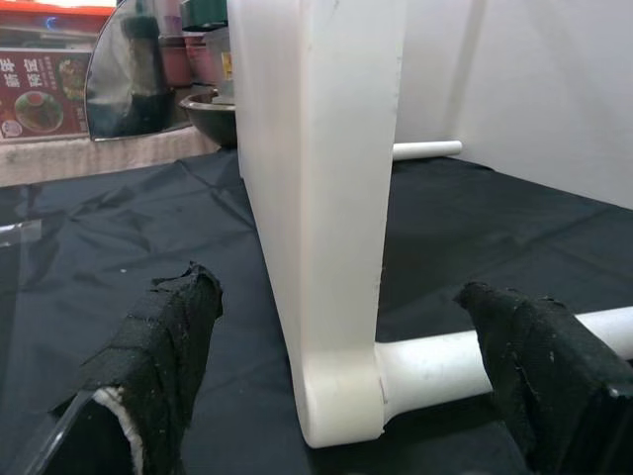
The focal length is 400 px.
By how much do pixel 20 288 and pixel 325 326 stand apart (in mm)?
304

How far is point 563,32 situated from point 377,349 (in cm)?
55.9

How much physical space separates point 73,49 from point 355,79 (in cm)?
98.4

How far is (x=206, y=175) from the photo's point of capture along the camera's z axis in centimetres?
62.2

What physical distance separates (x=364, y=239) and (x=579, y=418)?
0.088 m

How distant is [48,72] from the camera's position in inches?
33.58

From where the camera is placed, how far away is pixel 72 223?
455 millimetres

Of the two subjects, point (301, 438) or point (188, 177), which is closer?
point (301, 438)

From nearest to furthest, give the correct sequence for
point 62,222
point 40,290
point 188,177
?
point 40,290, point 62,222, point 188,177

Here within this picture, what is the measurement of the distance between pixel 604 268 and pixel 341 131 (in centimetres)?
35.4

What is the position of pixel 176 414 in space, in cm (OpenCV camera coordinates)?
(-2.7, 3.3, 7.5)

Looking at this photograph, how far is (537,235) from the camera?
1.423 feet

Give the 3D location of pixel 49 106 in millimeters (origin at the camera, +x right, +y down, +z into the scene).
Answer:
(-586, -279, 871)

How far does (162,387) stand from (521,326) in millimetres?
69

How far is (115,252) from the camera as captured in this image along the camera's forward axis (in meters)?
0.389

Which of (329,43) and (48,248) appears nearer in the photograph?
(329,43)

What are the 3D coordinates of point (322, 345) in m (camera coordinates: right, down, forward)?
(0.001, 0.044, 0.161)

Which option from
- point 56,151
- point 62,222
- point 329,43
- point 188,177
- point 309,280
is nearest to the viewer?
point 329,43

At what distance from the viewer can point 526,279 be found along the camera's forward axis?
0.349 m

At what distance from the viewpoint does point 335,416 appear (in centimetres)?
16.7

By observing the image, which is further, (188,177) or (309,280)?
(188,177)

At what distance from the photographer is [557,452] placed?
2.73 inches

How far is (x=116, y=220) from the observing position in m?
0.462
